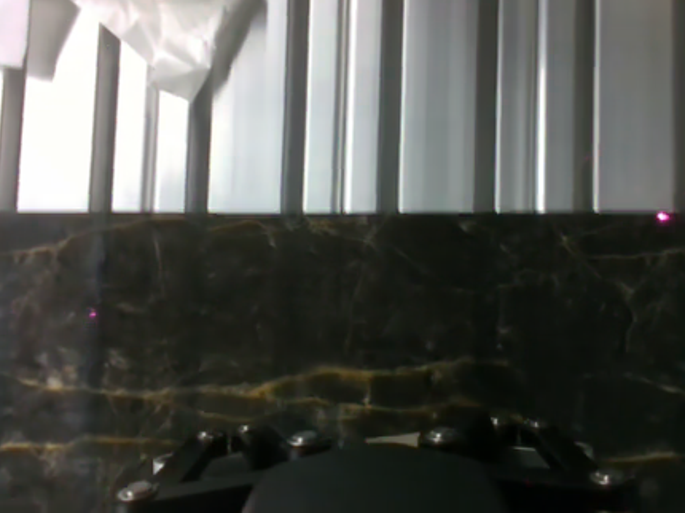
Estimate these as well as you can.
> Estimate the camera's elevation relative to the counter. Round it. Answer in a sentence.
The camera is 30 centimeters above the counter.
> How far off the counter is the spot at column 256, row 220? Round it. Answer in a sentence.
Relative to the counter, the height of the spot at column 256, row 220 is 0 centimeters.
